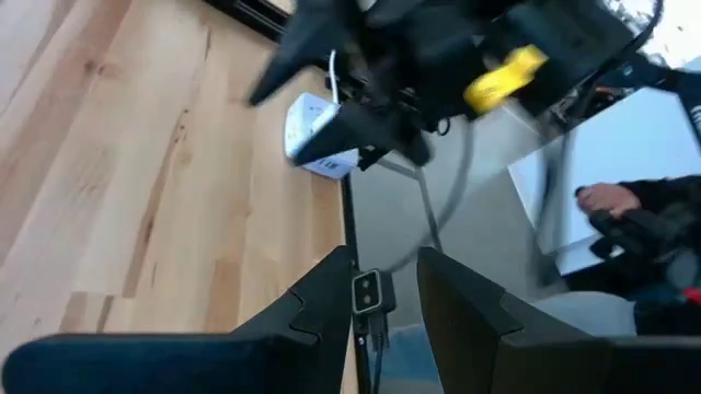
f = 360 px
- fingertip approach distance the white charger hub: 16.5 inches
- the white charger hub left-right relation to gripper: left
